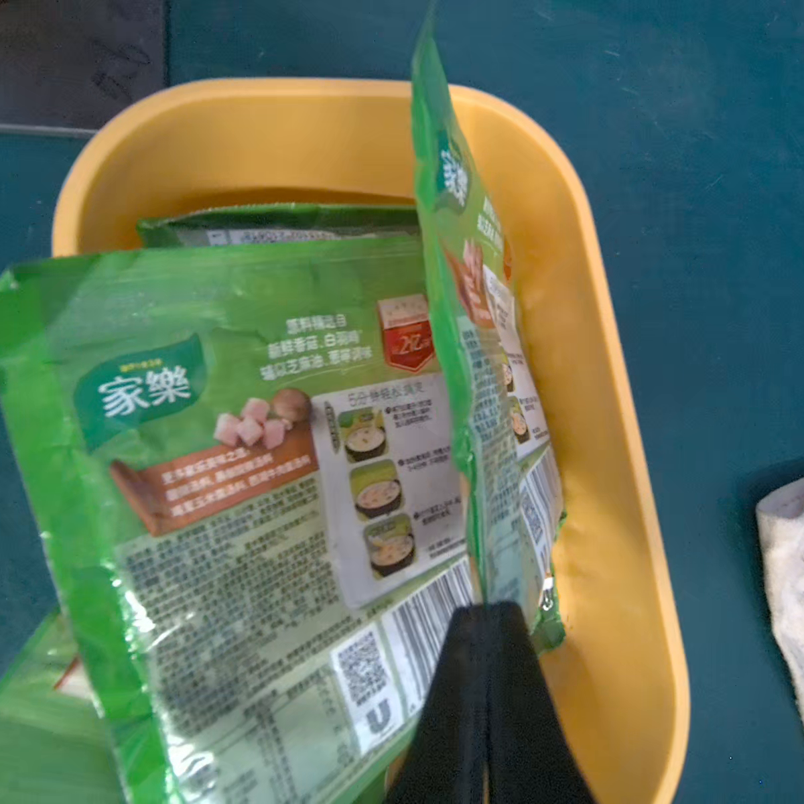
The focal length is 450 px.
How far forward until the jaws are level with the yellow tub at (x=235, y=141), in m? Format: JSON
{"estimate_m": 0.104}
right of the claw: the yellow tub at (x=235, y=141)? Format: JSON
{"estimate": false}
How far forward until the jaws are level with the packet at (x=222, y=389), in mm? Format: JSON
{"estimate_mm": 43}
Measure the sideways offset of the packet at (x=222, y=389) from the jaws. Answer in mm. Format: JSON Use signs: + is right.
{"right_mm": -67}
